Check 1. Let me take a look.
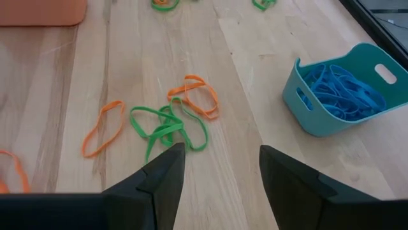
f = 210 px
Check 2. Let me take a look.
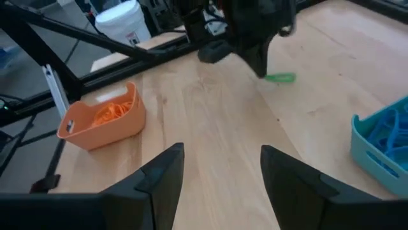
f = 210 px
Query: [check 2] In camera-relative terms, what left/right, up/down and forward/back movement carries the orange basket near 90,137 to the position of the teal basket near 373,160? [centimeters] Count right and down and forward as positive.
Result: [38, 1, -16]
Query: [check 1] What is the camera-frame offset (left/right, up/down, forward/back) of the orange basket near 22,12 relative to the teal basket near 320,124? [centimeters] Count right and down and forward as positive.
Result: [-39, -16, 5]
